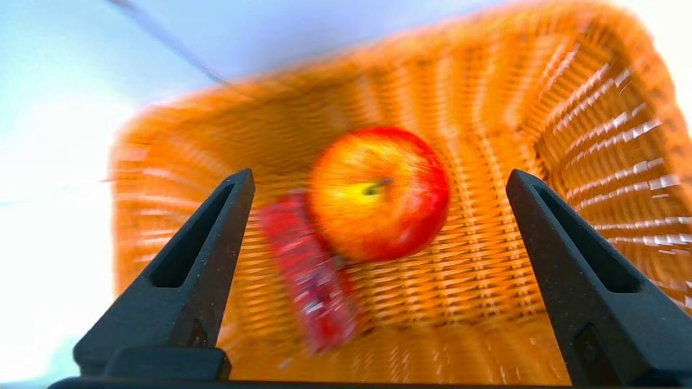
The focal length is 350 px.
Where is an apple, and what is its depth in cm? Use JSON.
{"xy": [378, 185], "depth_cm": 18.3}
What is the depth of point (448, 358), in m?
0.198
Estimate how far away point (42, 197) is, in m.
0.340
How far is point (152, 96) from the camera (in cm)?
29.4
